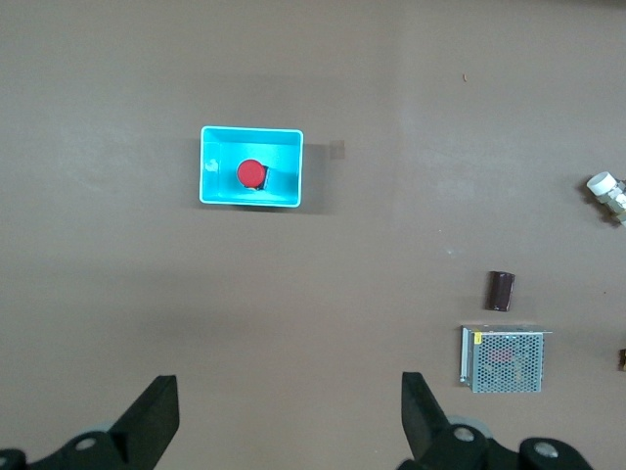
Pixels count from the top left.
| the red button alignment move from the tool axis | Left 8 cm; up 12 cm. |
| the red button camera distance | 53 cm. |
